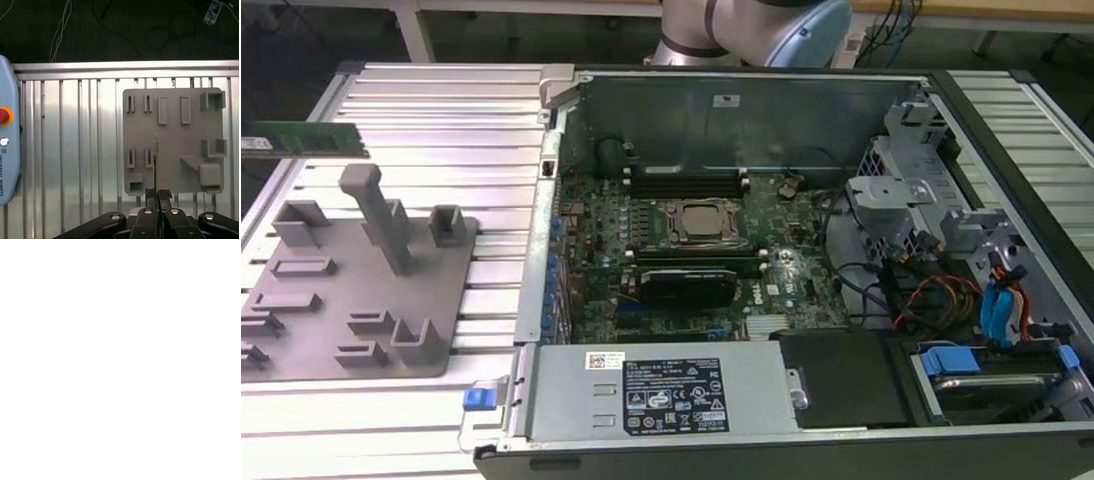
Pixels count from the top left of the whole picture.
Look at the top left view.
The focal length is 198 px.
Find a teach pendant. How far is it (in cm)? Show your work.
Position in the image: (1, 129)
Endpoints: (3, 56), (3, 205)
Apparent size = 205 - 56 = 149 px
Physical size: about 29.2 cm
Distance = focal length * physical size / apparent size = 198 * 29.2 / 149 = 38.8 cm
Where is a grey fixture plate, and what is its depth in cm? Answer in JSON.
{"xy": [177, 142], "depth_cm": 41.0}
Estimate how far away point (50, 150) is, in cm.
41.4
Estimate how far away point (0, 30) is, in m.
1.272
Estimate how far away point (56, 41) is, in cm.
126.4
